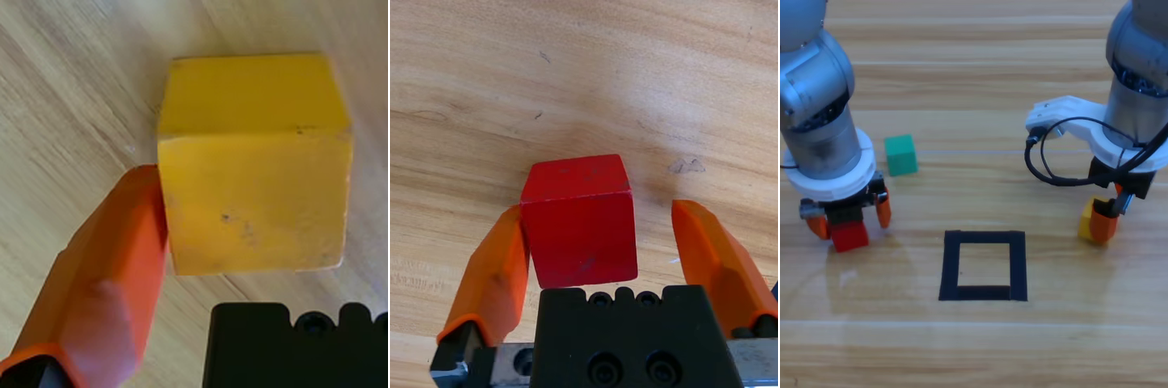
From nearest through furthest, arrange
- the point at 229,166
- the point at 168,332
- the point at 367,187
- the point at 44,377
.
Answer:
the point at 44,377, the point at 229,166, the point at 367,187, the point at 168,332

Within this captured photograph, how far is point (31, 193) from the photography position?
0.565 ft

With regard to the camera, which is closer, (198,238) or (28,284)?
(198,238)

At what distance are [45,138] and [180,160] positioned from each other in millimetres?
60

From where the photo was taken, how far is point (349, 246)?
17.9 cm

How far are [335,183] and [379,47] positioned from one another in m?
0.046

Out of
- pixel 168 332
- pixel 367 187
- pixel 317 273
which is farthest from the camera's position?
pixel 168 332

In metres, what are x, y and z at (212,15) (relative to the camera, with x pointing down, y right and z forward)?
(-0.044, 0.005, 0.134)

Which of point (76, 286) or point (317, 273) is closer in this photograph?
point (76, 286)

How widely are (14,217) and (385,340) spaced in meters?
0.131

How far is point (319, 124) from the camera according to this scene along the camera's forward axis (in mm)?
109

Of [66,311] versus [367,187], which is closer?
[66,311]

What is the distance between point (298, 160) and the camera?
11.1 centimetres

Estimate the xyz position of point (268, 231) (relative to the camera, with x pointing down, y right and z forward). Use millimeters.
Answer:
(8, 17, 122)

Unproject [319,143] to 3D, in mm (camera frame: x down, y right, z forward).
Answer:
(-10, 25, 108)

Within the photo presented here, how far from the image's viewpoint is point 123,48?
0.142 metres

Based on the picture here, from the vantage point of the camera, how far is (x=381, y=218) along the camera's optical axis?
171 millimetres

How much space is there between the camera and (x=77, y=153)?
6.39 inches

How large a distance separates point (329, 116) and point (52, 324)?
0.210 feet

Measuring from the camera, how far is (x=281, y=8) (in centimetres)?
13.2

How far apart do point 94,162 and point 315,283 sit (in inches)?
3.34

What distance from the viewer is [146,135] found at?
15.7 centimetres
